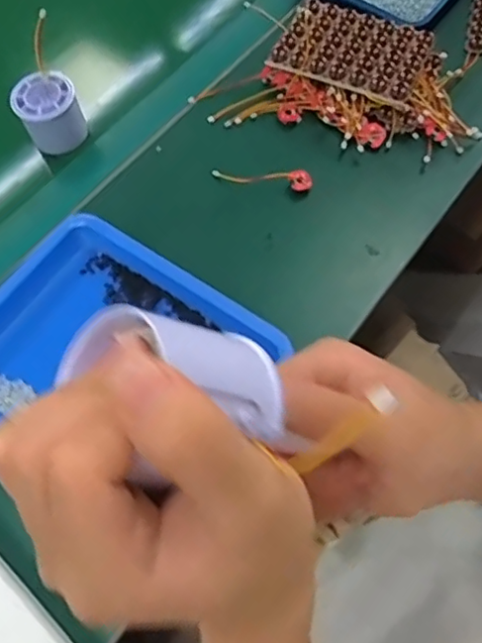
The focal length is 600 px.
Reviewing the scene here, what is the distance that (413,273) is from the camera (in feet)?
4.152

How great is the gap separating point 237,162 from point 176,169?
0.055 meters

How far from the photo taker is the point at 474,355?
1252 millimetres

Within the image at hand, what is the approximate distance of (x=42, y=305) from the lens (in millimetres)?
484

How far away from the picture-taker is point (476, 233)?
915mm

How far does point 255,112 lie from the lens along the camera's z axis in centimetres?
54.4

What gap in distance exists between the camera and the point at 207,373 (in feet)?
0.633

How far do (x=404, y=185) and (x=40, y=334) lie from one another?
0.333 m

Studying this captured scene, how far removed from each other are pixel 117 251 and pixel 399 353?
392mm

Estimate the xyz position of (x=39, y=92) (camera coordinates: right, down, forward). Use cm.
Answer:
(-18.1, -20.7, 51.8)

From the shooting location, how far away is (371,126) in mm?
518

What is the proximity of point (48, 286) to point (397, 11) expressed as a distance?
0.444 metres

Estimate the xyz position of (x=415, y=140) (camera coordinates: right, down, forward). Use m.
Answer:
(0.158, -0.168, 0.526)

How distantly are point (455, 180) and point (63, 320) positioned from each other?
0.363 m

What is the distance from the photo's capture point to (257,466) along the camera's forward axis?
0.167m

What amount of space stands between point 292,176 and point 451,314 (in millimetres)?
863

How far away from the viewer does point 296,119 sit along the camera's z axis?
0.536 metres

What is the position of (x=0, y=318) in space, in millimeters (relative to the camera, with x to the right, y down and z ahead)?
(-187, -7, 474)
